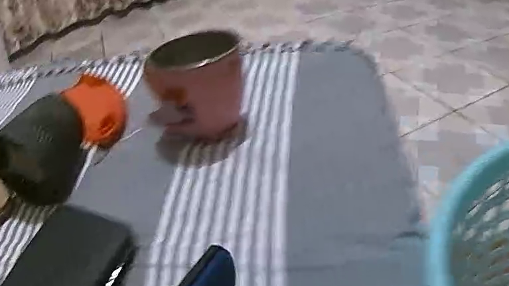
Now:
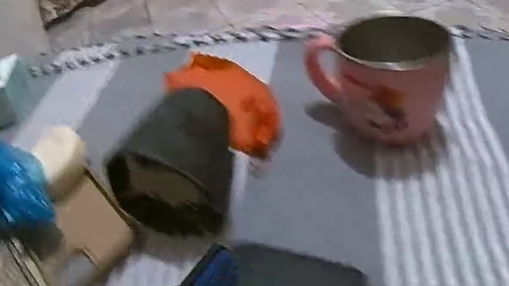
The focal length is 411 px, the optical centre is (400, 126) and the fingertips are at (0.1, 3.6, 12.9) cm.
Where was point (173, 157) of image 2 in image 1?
[29, 144]
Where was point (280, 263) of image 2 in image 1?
[72, 219]
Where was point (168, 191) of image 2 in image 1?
[30, 170]
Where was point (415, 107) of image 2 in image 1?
[204, 104]
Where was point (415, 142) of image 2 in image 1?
[220, 137]
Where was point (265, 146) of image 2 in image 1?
[106, 140]
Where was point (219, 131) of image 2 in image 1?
[67, 125]
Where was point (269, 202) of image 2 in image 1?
[95, 181]
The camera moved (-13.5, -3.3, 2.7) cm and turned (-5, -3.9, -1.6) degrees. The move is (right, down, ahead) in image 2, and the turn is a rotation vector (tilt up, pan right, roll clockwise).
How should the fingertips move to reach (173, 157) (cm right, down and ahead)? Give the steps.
Match in image 1: (29, 144)
Lens distortion: too large to triangulate
Estimated depth ≈ 18.0 cm
Right of the camera ≈ -11.2 cm
Down from the camera ≈ 1.6 cm
From the fingertips = (right, down, depth) - fingertips = (-11.2, 1.6, 18.0) - (0.1, 3.6, 12.9) = (-11.3, -2.0, 5.1) cm
Between the fingers? no
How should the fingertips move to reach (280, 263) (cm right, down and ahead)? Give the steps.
Match in image 1: (72, 219)
Lens distortion: too large to triangulate
Estimated depth ≈ 19.1 cm
Right of the camera ≈ -6.0 cm
Down from the camera ≈ 6.9 cm
From the fingertips = (right, down, depth) - fingertips = (-6.0, 6.9, 19.1) - (0.1, 3.6, 12.9) = (-6.1, 3.3, 6.2) cm
Between the fingers? no
